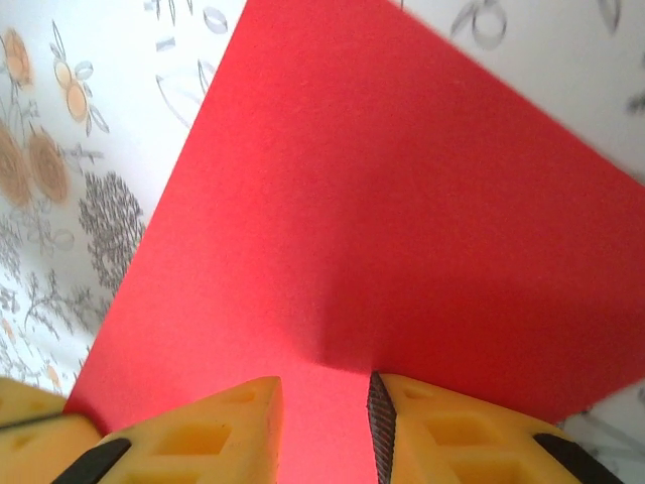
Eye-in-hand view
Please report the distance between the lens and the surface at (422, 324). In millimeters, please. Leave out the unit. 78
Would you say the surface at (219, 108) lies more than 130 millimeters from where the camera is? No.
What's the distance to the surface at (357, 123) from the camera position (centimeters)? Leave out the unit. 7.3
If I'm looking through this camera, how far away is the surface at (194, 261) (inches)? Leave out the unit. 4.4
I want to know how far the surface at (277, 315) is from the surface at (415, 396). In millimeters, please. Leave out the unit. 39
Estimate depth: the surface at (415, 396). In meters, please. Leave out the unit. 0.077
